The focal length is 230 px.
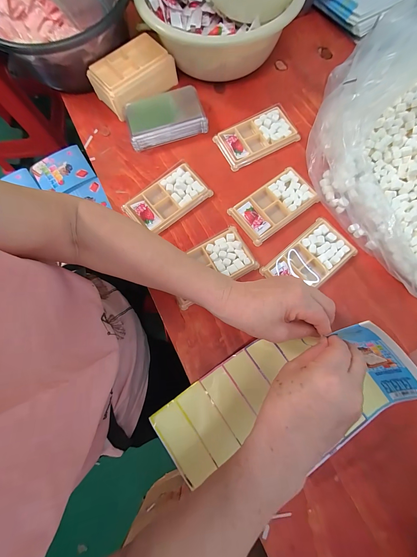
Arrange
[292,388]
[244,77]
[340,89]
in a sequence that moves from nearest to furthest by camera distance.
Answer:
1. [292,388]
2. [340,89]
3. [244,77]

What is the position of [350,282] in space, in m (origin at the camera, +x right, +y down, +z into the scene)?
(0.220, 0.005, 0.356)

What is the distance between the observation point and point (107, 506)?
39.6 cm

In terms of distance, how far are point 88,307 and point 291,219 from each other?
0.331 m

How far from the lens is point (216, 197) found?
39.9cm

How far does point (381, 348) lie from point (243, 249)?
0.219 metres

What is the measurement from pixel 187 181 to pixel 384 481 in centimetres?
51.2

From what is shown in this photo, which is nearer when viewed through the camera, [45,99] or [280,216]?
[280,216]

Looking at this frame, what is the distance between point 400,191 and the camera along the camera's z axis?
366 mm

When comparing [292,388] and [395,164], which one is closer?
[292,388]

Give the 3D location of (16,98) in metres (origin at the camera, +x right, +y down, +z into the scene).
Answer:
(-0.722, -0.678, 0.871)

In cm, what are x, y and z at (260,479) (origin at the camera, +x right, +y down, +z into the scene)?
(4.4, 16.8, 19.6)

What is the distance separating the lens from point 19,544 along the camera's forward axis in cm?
17.0

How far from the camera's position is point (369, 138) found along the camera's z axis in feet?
1.239

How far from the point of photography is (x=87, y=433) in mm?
249

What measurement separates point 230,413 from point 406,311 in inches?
11.89

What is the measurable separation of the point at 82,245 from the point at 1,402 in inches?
6.55

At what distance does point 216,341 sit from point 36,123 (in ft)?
3.927

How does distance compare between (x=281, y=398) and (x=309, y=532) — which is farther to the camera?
(x=309, y=532)

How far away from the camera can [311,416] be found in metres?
0.193

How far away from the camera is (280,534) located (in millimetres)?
292

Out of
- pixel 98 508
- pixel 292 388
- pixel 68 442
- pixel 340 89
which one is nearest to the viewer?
pixel 292 388

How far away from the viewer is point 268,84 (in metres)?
0.443
